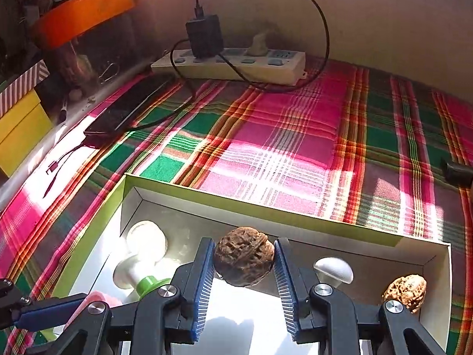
The camera sees the plaid cloth at (x=282, y=143) at a depth of 22.5cm.
Of the two, the shallow white tray at (x=263, y=212) and the dark phone at (x=127, y=111), the one nearest the camera is the shallow white tray.
The real-world width of the dark brown walnut at (x=243, y=256) is close to 3.0cm.
In this photo, of the dark brown walnut at (x=243, y=256) and the orange tray at (x=84, y=16), the more distant one is the orange tray.
Of the small white mushroom-shaped knob at (x=334, y=270) and the power strip at (x=263, y=72), the one farther from the camera is the power strip.
